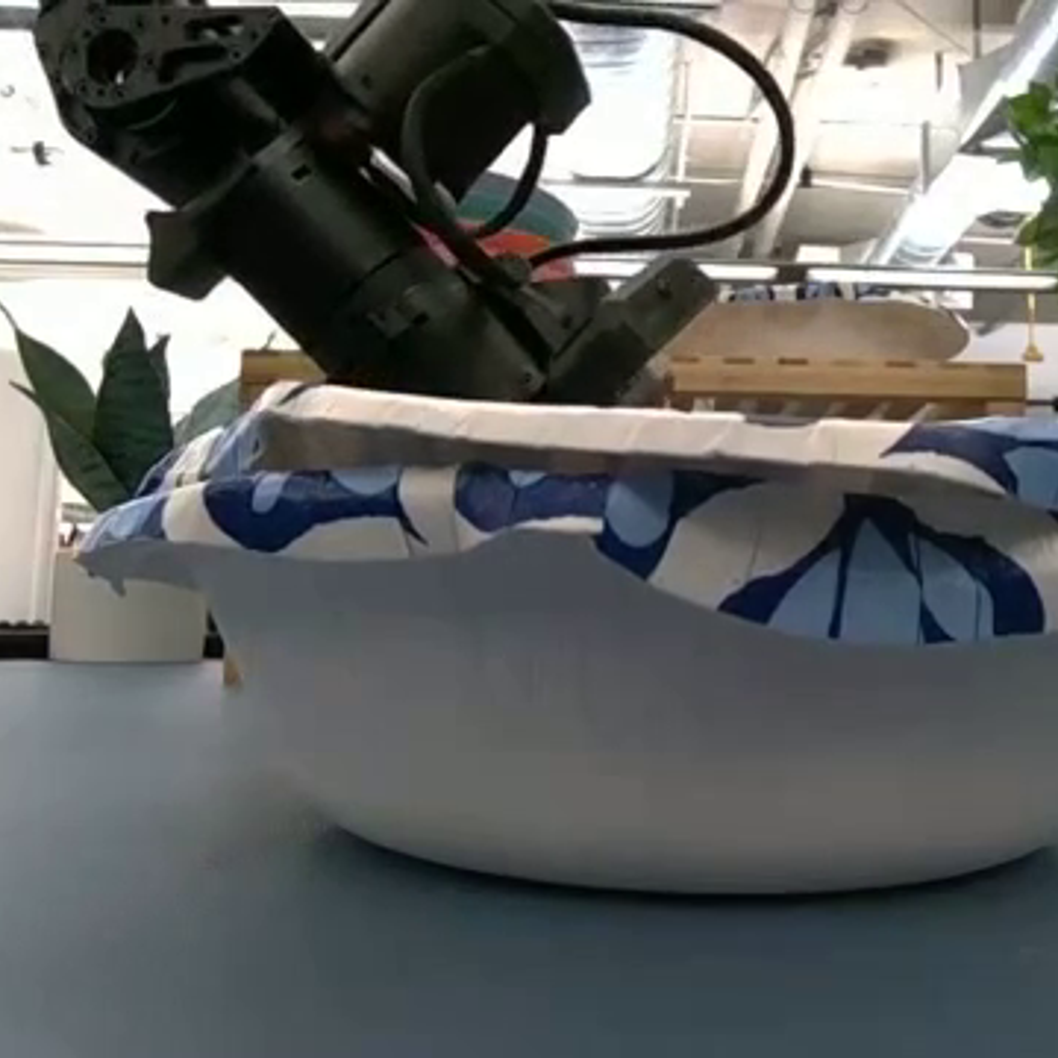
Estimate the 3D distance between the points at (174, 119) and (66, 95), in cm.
3.8
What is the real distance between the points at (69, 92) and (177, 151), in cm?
4.0
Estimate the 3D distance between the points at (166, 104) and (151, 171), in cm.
2.4
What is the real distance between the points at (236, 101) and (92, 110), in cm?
4.4
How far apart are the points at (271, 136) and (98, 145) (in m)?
0.056
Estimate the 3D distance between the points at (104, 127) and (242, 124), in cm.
4.2
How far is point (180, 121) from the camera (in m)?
0.311
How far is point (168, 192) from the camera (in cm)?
33.7
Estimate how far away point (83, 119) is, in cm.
31.0
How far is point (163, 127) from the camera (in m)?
0.311
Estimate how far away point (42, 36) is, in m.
0.316
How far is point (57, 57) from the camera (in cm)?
31.5
